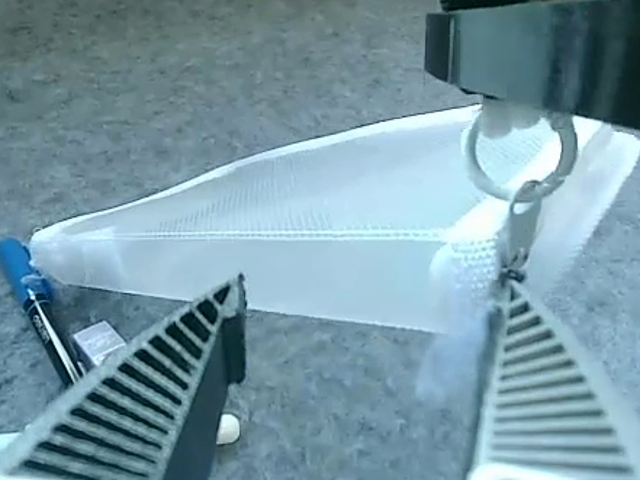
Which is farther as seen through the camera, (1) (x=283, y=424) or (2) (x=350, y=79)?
(2) (x=350, y=79)

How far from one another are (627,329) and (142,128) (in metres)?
0.285

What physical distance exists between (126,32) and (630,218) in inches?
13.69

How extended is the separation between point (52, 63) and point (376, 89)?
0.217m

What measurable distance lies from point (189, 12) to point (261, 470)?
1.133 ft

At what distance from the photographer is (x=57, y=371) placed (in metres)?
0.267

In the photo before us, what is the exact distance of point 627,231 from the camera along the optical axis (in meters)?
0.408

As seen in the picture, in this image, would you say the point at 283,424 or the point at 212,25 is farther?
the point at 212,25

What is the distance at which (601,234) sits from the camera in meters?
0.401

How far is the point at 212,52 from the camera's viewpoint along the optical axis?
1.462 ft

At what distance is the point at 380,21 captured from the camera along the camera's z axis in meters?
0.521

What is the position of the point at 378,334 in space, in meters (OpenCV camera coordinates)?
(0.027, 0.044, 0.318)

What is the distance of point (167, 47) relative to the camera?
441mm

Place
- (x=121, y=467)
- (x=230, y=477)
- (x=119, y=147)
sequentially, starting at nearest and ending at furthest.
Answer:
(x=121, y=467) < (x=230, y=477) < (x=119, y=147)

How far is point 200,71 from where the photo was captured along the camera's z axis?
0.429 m

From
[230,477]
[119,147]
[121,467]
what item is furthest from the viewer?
[119,147]

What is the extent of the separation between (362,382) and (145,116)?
205 millimetres

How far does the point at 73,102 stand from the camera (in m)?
0.383

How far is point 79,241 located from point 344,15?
330mm

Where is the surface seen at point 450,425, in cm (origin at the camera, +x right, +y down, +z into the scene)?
(5.6, 8.0, 29.6)

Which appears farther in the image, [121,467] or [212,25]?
[212,25]

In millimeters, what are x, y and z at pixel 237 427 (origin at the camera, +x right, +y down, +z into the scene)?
(-33, 75, 267)

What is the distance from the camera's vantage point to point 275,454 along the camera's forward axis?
0.878 feet
